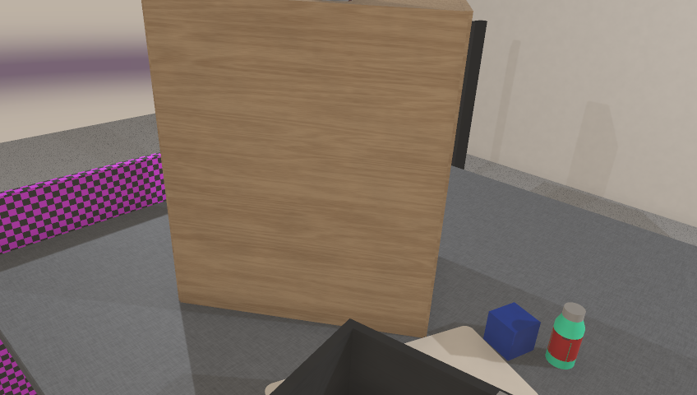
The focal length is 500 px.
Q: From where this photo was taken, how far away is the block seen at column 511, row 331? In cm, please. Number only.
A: 74.8
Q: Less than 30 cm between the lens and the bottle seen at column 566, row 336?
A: no
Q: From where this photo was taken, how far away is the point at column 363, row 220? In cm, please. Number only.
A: 73.2
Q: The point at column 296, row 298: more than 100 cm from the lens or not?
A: no
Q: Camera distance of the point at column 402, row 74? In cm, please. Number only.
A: 63.4
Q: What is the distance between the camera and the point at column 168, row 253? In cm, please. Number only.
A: 99.3
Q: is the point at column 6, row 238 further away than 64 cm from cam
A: yes
